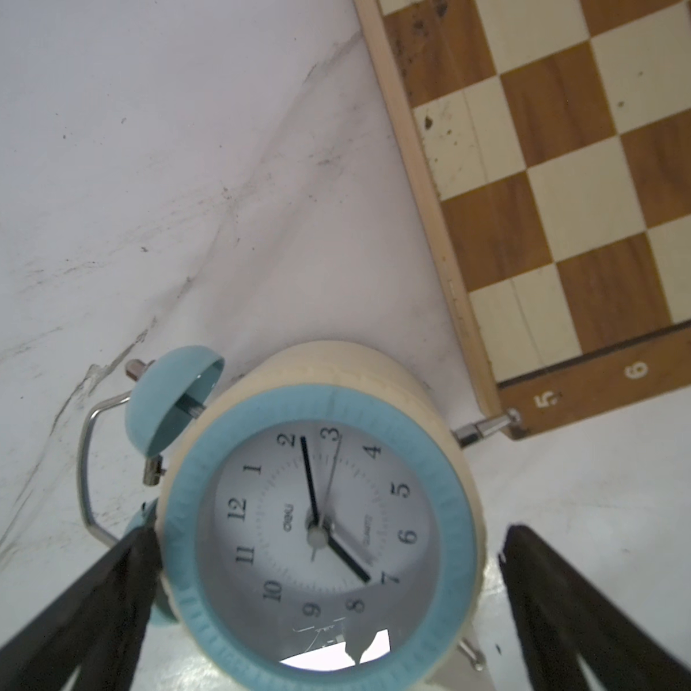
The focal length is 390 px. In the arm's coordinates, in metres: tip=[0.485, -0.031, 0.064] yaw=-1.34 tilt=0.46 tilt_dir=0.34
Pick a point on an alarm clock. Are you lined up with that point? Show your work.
Alarm clock: at (323, 525)
Where the gripper would land: (333, 537)
Gap right in the picture: about -0.002 m
Gap up in the picture: about 0.004 m
Picture right, in the arm's axes = (cos(yaw), sin(yaw)) = (cos(-1.34), sin(-1.34)) = (0.229, -0.973)
Picture up, in the arm's axes = (-sin(yaw), cos(yaw)) = (0.973, 0.229)
Move = gap right * picture right + gap up * picture up = -0.002 * (0.229, -0.973) + 0.004 * (0.973, 0.229) = (0.003, 0.003) m
New position = tip + move = (0.485, -0.031) + (0.003, 0.003) = (0.488, -0.028) m
Length of the move = sqrt(0.003^2 + 0.003^2) = 0.004 m
Lined up (within 0.02 m)? 0.004 < 0.02, so yes
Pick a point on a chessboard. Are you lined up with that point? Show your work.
Chessboard: at (628, 179)
Where the gripper would land: (333, 537)
Gap right in the picture: about 0.084 m
Gap up in the picture: about 0.092 m
Picture right, in the arm's axes = (cos(yaw), sin(yaw)) = (cos(-1.34), sin(-1.34)) = (0.229, -0.973)
Picture up, in the arm's axes = (-sin(yaw), cos(yaw)) = (0.973, 0.229)
Move = gap right * picture right + gap up * picture up = 0.084 * (0.229, -0.973) + 0.092 * (0.973, 0.229) = (0.109, -0.061) m
New position = tip + move = (0.485, -0.031) + (0.109, -0.061) = (0.594, -0.092) m
Length of the move = sqrt(0.109^2 + (-0.061)^2) = 0.125 m
Lined up (within 0.02 m)? 0.125 >= 0.02, so no
